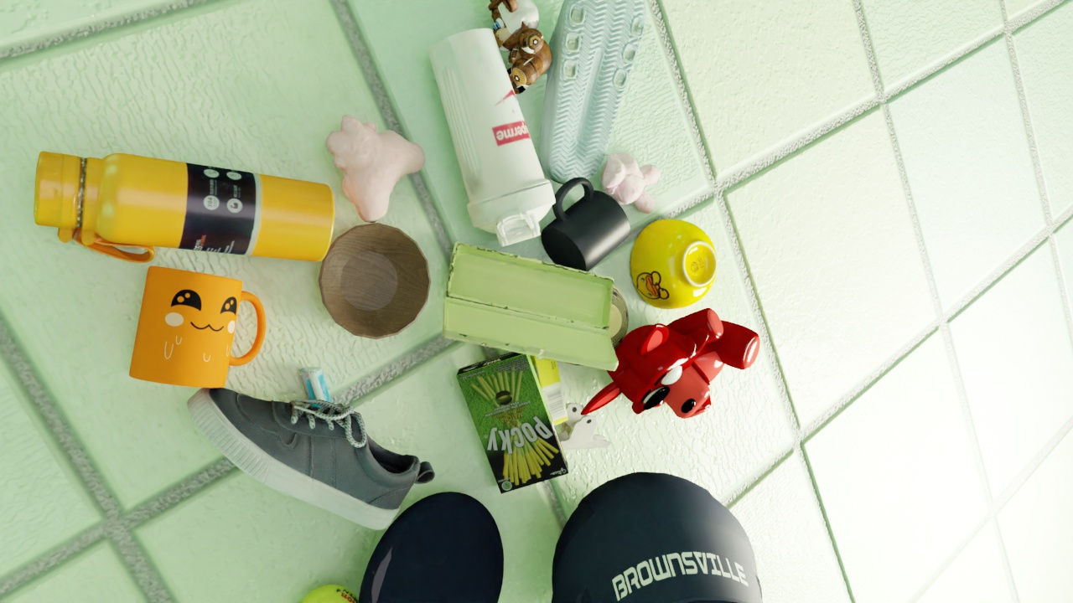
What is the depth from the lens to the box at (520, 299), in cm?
82.4
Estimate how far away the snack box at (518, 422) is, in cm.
85.6
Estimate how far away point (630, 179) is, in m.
0.919
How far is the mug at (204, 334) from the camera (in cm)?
68.9
